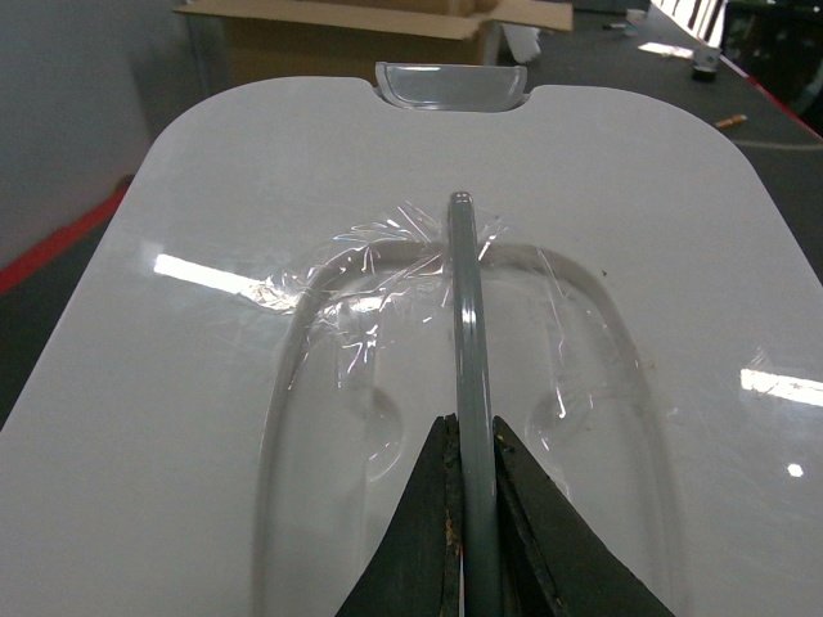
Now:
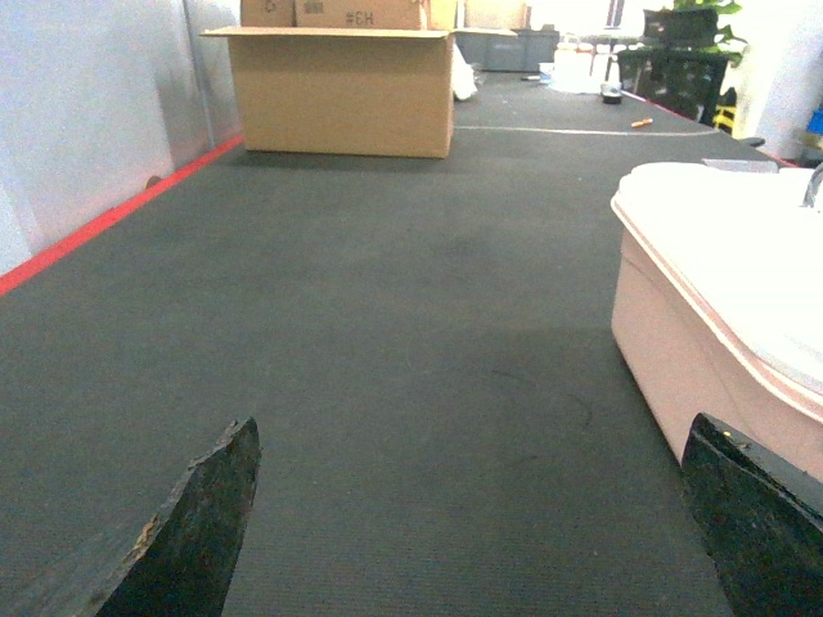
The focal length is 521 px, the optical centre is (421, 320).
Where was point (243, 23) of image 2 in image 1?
out of view
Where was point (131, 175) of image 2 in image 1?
[94, 180]
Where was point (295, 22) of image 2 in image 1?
out of view
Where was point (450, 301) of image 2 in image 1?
hidden
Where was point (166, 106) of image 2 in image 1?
[146, 88]
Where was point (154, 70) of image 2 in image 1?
[128, 47]
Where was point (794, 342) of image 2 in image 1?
out of view
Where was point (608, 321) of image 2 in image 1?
hidden
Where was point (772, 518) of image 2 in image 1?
on the gripper
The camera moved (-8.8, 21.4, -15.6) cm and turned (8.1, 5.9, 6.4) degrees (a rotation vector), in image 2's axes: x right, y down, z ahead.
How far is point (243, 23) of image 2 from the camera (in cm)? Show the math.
Same point in image 1: out of view, so can't triangulate
Estimated depth ~ 108.3 cm
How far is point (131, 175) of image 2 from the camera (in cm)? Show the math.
Same point in image 1: (94, 180)
Lens distortion: small
Corrected for the turn = (94, 180) rotated by (-8.1, -5.9, -6.4) degrees = (12, 291)
Shift in x = 12 - 131 = -119 px
Pixels from centre = 12 - 421 = -409 px
Depth = (focal length * move right - pixels from centre * move ahead) / shift = (521 * (-8.8) - (-409) * (-15.6)) / (-119) = (-4584.8 - 6380.4) / (-119) = -10965.2 / (-119) = 92.1 cm
